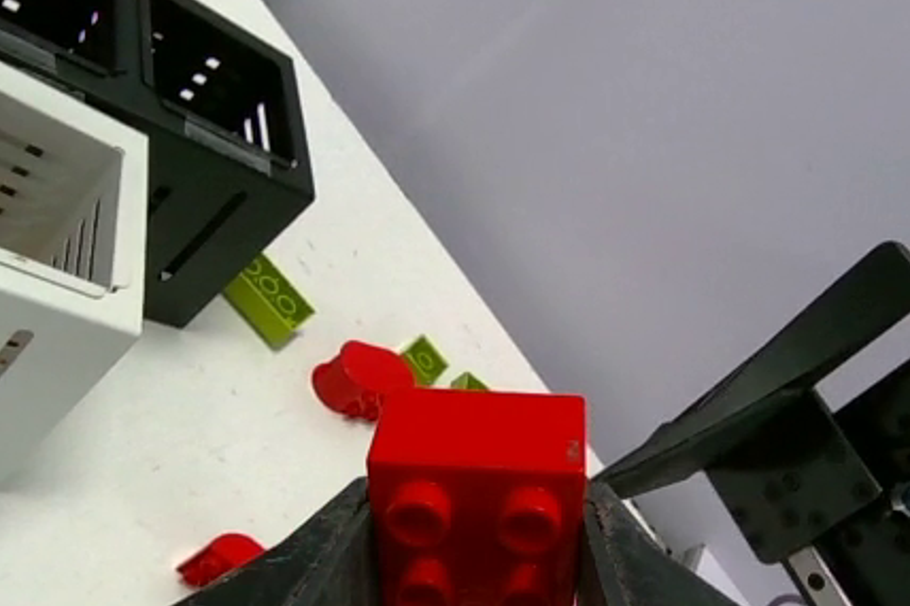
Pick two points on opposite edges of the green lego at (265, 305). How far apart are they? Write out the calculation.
Actual size ≈ 3.9 cm
Opposite edges: (247, 322), (290, 283)
Size in pixels = sqrt((290 - 247)^2 + (322 - 283)^2) = 58 px
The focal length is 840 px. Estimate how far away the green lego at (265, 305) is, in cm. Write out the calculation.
Distance from the camera = focal length * actual size / size in pixels = 840 * 3.9 / 58 = 56.5 cm
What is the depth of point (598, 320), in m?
0.80
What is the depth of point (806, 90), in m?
0.67
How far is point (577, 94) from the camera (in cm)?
72.9
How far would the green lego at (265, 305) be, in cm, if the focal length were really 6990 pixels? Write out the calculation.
Distance from the camera = focal length * actual size / size in pixels = 6990 * 3.9 / 58 = 470.0 cm
